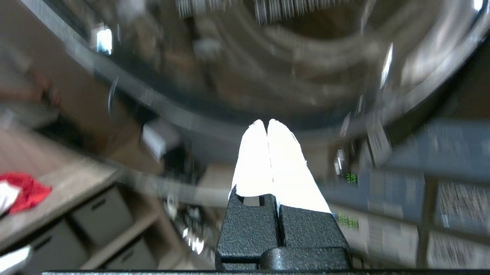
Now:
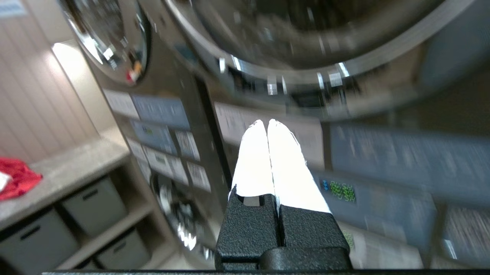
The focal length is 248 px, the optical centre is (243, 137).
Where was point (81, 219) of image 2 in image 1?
[90, 229]
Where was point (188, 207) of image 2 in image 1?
[196, 211]
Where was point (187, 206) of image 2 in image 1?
[195, 209]
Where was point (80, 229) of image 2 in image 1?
[89, 239]
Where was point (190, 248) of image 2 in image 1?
[198, 252]
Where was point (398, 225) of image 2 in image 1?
[397, 204]
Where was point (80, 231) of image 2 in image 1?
[89, 241]
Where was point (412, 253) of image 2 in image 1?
[411, 230]
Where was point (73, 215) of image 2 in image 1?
[82, 225]
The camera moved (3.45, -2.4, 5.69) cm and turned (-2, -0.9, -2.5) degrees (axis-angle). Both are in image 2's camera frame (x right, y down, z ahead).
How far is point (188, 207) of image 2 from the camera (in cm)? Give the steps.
In image 1: (196, 211)
Lens distortion: small
Corrected for the turn = (196, 211) rotated by (2, 0.9, 2.5) degrees = (197, 199)
Disparity in x = 197 - 188 = 9 px, too small to triangulate
Depth by eye: about 101.9 cm
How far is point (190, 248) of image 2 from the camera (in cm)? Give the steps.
In image 1: (198, 252)
Lens distortion: small
Corrected for the turn = (198, 252) rotated by (2, 0.9, 2.5) degrees = (198, 239)
Disparity in y = 239 - 248 = -9 px, too small to triangulate
Depth by eye: about 126.2 cm
